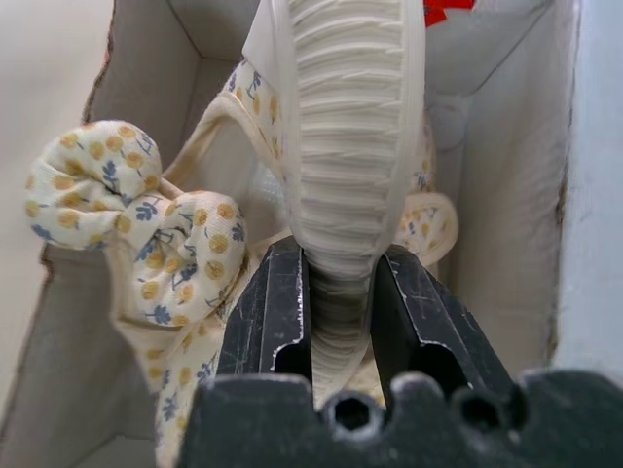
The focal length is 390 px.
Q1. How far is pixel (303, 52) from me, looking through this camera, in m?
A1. About 0.066 meters.

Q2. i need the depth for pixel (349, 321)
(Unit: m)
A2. Depth: 0.082 meters.

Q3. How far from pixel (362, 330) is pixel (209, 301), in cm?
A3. 5.0 centimeters

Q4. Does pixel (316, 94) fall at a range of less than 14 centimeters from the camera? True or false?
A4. true

